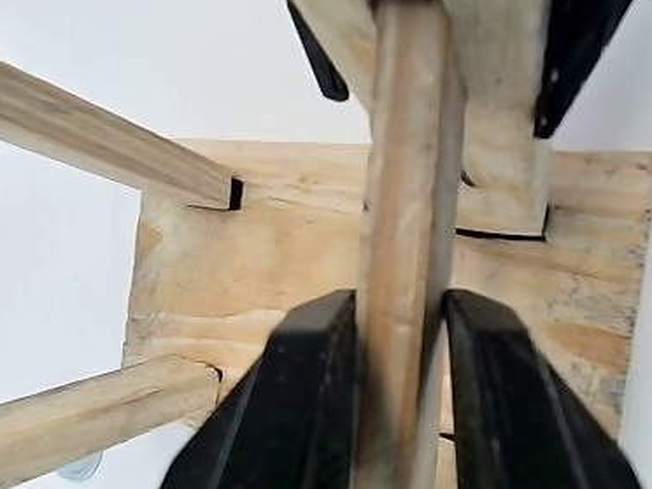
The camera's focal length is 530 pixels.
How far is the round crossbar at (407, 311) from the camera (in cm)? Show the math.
Actual size ≈ 1.3 cm
Endpoints: (356, 309), (437, 313)
Size in pixels = √((437 - 356)² + (313 - 309)²) = 81 px
Depth = focal length · actual size / size in pixels = 530 · 1.3 / 81 = 8.5 cm
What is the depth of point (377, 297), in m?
0.083
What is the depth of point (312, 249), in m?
0.220
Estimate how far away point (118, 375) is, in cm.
20.0
